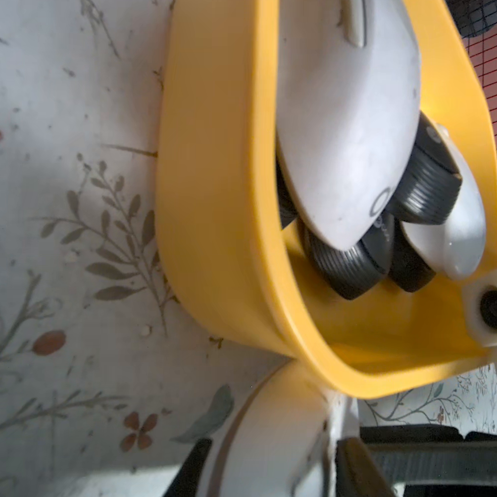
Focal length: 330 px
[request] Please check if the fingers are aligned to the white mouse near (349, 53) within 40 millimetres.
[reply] no
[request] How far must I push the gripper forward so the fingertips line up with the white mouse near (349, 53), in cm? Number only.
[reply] 4.0
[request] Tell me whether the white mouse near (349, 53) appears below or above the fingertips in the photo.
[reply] above
